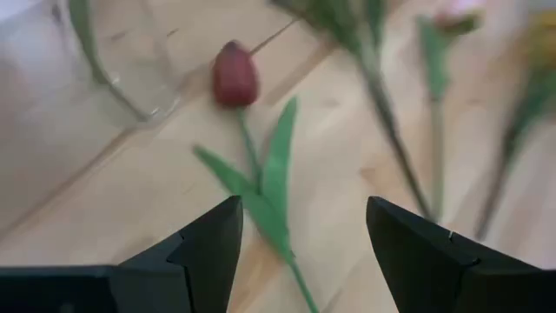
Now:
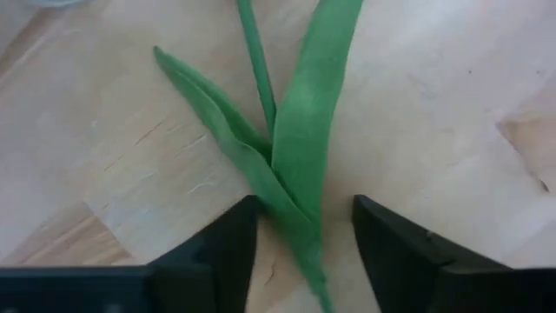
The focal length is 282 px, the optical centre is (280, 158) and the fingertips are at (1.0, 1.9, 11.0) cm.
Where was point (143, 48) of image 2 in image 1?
[186, 146]
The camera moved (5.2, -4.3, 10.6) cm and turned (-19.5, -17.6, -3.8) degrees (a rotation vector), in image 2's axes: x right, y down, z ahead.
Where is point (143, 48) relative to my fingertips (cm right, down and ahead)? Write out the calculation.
Match in image 1: (186, 146)
Lens distortion: small
With the camera's turn undone = (186, 146) rotated by (19.5, 17.6, 3.8) degrees = (277, 44)
Shift in x = 277 − 143 = 134 px
Pixels from centre = 277 − 280 = -3 px
Depth = (focal length × move right − pixels from centre × move ahead) / shift = (282 × 5.2 − (-3) × 10.6) / 134 = (1466.4 − (-31.8)) / 134 = 1498.2 / 134 = 11.2 cm
Right of the camera = (x − centre x) × depth / focal length = (143 − 280) × 11.2 / 282 = -5.4 cm
Down from the camera = (y − centre y) × depth / focal length = (48 − 158) × 11.2 / 282 = -4.4 cm
From the fingertips = (right, down, depth) − fingertips = (-5.4, -4.4, 11.2) − (1.0, 1.9, 11.0) = (-6.4, -6.3, 0.2) cm
Would closing now pinch that exact spot? no
